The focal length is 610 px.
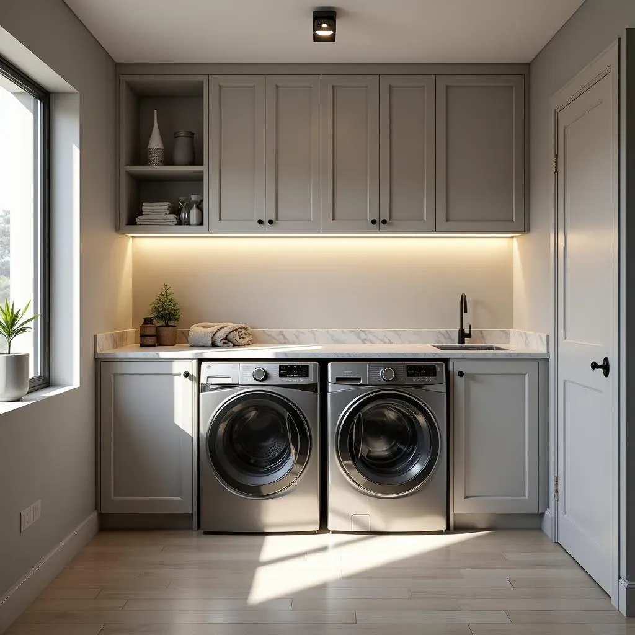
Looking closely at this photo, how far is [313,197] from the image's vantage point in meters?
3.40

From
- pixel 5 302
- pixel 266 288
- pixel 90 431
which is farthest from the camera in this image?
pixel 266 288

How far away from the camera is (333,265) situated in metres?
3.74

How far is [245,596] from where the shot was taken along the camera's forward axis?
7.95ft

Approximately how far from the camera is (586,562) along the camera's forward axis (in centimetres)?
264

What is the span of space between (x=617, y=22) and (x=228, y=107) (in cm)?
195

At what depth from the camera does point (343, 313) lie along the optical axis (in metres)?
3.74

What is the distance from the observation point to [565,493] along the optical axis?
9.53 feet

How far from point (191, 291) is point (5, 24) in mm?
1838

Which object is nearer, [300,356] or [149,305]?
[300,356]

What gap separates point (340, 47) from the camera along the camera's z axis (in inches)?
125

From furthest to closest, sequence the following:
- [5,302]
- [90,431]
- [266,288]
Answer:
[266,288], [90,431], [5,302]

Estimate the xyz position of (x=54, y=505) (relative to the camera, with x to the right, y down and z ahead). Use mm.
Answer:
(-1126, 807, 2625)

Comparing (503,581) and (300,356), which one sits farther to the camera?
(300,356)

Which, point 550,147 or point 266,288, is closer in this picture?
point 550,147

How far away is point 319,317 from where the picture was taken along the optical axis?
147 inches

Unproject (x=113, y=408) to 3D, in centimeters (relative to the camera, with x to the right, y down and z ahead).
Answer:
(-104, 46, 311)

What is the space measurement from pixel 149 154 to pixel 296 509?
211 centimetres

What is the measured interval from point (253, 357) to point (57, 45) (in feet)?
5.38

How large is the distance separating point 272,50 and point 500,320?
2.03 metres

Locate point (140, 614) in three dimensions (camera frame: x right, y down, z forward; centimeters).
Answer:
(-66, 111, 228)

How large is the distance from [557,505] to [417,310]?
4.41 ft

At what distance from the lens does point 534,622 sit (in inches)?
87.2
